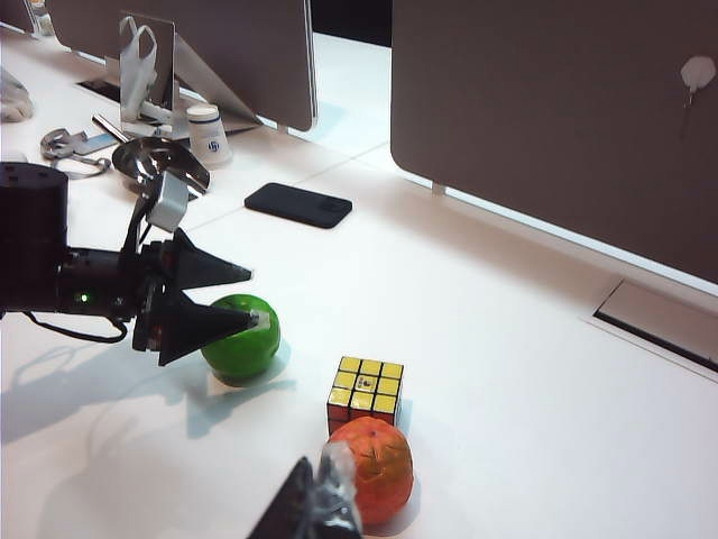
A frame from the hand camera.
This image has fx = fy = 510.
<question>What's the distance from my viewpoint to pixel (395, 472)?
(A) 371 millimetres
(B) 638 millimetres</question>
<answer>(A) 371 millimetres</answer>
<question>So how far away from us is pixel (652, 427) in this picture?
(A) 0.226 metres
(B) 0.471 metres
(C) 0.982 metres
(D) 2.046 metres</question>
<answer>(B) 0.471 metres</answer>
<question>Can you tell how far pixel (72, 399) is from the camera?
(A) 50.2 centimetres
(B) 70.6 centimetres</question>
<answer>(A) 50.2 centimetres</answer>
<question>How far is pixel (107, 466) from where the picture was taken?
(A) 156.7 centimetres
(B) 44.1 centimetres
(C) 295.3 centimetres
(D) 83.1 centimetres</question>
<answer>(B) 44.1 centimetres</answer>
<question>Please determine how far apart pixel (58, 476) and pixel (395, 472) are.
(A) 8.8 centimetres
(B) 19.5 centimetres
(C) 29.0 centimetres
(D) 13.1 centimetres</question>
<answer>(C) 29.0 centimetres</answer>
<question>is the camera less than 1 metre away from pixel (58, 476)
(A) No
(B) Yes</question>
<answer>(B) Yes</answer>
